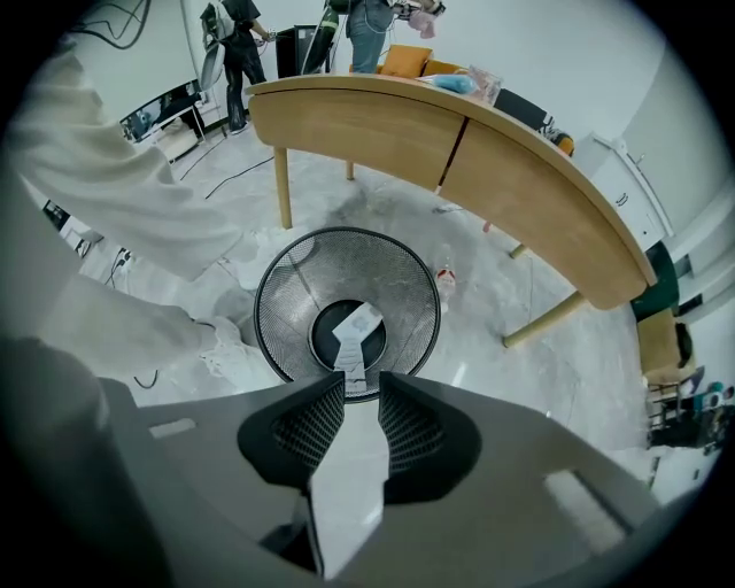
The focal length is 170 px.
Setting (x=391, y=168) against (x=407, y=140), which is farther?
(x=391, y=168)

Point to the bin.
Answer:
(294, 299)

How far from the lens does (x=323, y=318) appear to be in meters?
0.434

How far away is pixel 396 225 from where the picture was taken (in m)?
0.648

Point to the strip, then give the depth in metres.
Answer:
(355,333), 0.421 metres

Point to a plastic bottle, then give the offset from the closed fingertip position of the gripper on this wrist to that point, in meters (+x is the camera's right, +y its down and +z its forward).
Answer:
[446, 277], offset (0.246, -0.093, 0.376)

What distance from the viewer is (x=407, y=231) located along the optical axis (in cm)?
63.9

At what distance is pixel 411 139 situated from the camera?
0.172 m

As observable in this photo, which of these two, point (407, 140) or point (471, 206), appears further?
point (471, 206)

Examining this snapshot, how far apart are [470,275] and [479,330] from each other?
0.662 feet

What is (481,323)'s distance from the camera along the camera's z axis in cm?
49.4

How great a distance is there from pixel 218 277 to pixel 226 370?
0.350 meters

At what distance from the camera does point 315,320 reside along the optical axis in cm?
41.8

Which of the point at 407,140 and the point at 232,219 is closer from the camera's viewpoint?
the point at 407,140

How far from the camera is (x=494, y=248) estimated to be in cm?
64.5

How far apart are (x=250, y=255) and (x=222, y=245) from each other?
16.3 centimetres

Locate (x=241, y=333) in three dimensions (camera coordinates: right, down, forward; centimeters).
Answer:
(-34.7, 12.1, 42.9)

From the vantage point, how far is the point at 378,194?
2.408ft

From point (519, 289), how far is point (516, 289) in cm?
2.2

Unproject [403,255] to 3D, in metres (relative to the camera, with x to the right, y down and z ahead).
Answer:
(0.060, -0.054, 0.261)
